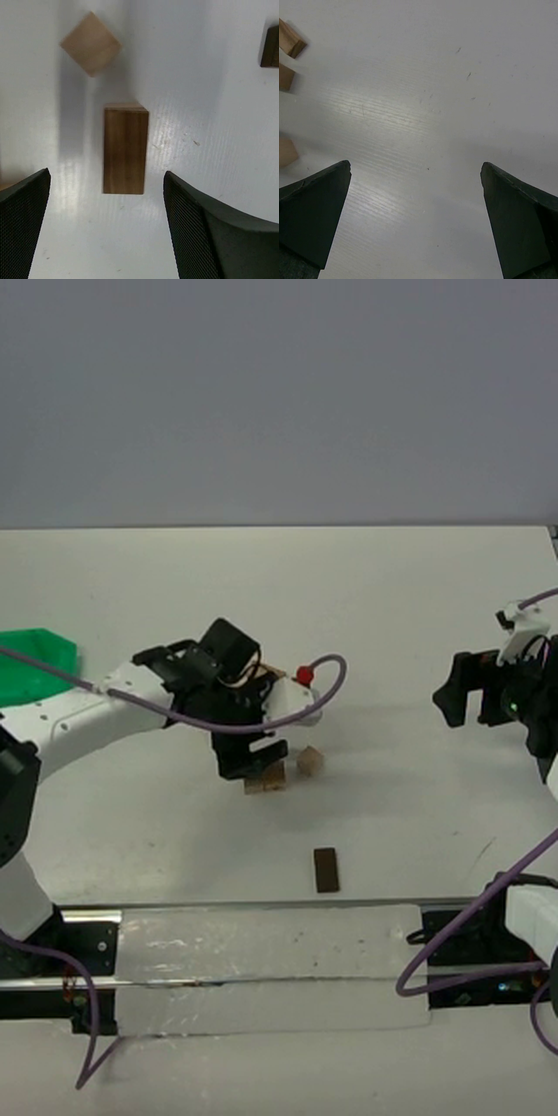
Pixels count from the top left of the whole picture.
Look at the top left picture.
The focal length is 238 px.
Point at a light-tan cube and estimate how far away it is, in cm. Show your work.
Pixel: (91, 43)
Edge pixels: (74, 27), (110, 63)
Apparent size = √((110 − 74)² + (63 − 27)²) = 51 px
Physical size ≈ 3.2 cm
Distance from the camera = focal length × physical size / apparent size = 238 × 3.2 / 51 = 14.9 cm
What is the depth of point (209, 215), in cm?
8.0
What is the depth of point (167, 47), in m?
0.183
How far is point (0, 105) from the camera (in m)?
0.192
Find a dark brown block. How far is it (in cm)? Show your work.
Pixel: (126, 149)
Edge pixels: (104, 148), (147, 149)
Apparent size = √((147 − 104)² + (149 − 148)²) = 43 px
Physical size ≈ 2.9 cm
Distance from the camera = focal length × physical size / apparent size = 238 × 2.9 / 43 = 16.1 cm
